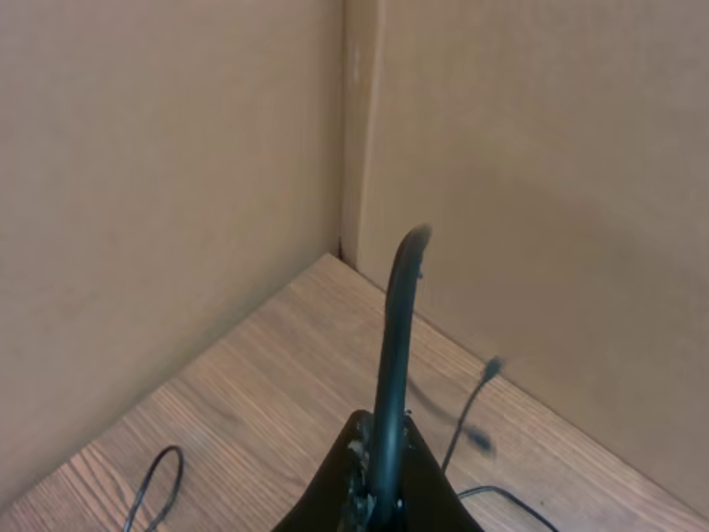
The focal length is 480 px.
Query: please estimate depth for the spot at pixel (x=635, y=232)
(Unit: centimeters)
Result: 36.5cm.
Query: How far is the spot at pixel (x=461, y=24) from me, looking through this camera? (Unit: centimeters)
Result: Estimated at 38.3cm.
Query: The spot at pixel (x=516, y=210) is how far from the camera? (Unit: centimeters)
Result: Roughly 44.0cm.
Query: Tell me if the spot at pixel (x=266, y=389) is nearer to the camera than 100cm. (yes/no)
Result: Yes.
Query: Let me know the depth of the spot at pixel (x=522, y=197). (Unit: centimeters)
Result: The spot at pixel (x=522, y=197) sits about 42.8cm away.
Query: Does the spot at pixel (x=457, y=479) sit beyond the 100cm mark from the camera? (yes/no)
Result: No.
